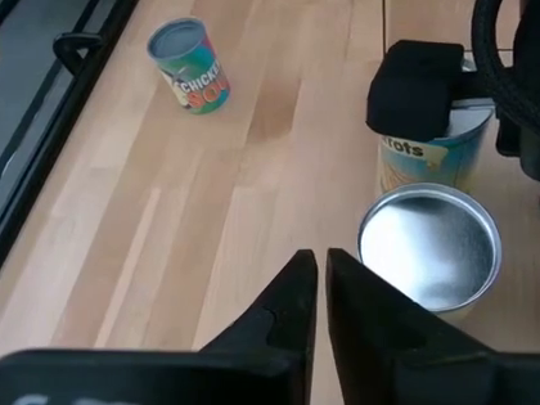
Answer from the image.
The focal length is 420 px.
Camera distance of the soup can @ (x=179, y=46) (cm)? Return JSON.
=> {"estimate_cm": 44.7}
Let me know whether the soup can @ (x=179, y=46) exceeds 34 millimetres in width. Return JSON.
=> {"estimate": true}
